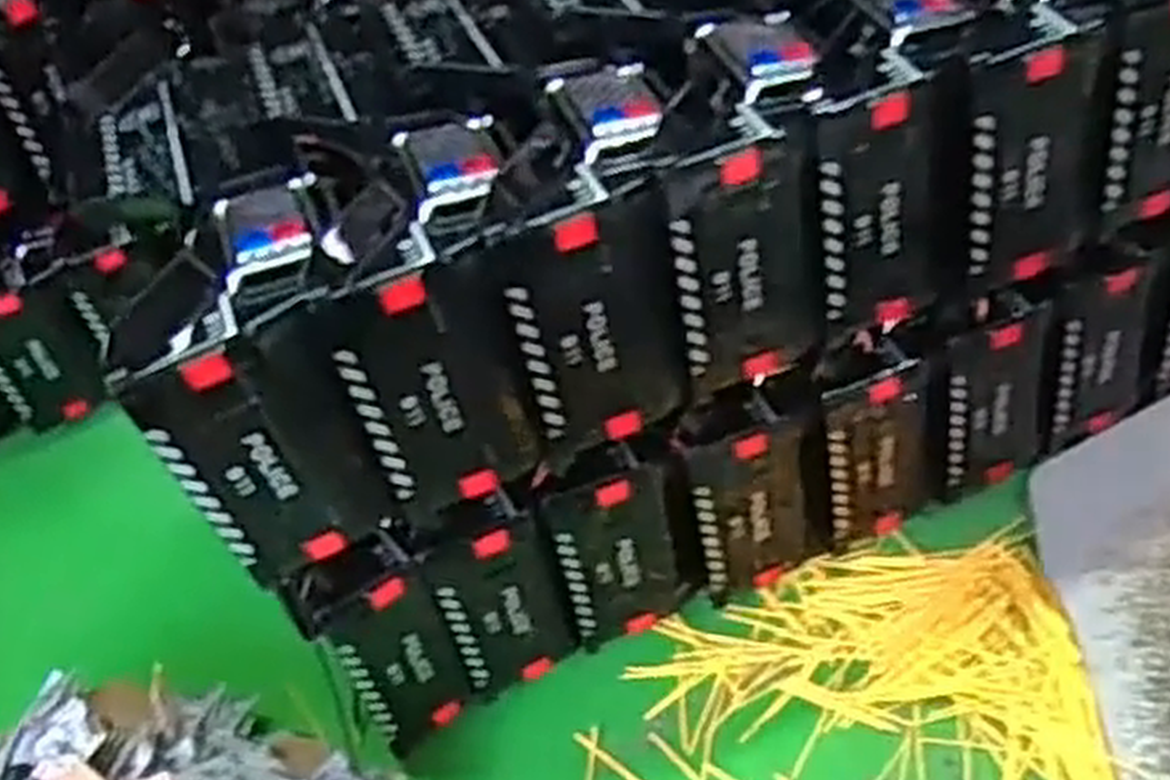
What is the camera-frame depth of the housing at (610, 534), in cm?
52.3
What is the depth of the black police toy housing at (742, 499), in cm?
53.4
